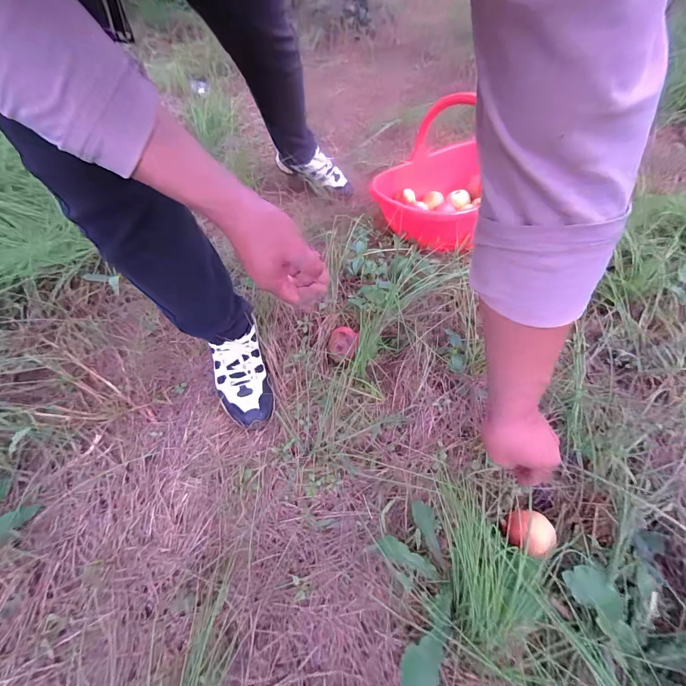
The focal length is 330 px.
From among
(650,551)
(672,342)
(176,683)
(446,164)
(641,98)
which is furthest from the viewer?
(446,164)

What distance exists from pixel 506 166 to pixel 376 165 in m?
1.155

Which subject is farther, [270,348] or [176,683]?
[270,348]

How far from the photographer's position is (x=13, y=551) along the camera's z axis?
0.504 m

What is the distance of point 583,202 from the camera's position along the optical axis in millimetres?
220

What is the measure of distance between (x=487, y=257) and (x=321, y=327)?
463mm

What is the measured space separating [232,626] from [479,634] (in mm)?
345

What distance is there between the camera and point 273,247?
34.2cm

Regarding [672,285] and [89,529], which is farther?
[672,285]

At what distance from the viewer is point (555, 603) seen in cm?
40.3

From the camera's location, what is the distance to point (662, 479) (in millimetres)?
516

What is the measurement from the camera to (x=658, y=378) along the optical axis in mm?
629

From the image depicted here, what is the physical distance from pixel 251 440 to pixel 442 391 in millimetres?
396

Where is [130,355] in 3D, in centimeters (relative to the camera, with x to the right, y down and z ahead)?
(-45.9, 2.7, 71.0)

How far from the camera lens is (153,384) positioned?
0.686m

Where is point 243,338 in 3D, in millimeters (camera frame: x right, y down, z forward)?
(-198, -10, 653)

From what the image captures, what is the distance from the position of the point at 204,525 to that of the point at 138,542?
0.103 m

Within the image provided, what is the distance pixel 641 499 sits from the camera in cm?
49.1

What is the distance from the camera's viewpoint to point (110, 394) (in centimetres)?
66.2

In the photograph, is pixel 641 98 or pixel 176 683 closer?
pixel 641 98

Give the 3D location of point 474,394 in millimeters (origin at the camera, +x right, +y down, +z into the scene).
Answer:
(260, 102, 651)

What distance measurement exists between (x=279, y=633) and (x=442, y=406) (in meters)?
0.453

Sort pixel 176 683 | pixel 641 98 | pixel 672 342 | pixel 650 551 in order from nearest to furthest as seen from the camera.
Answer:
1. pixel 641 98
2. pixel 176 683
3. pixel 650 551
4. pixel 672 342
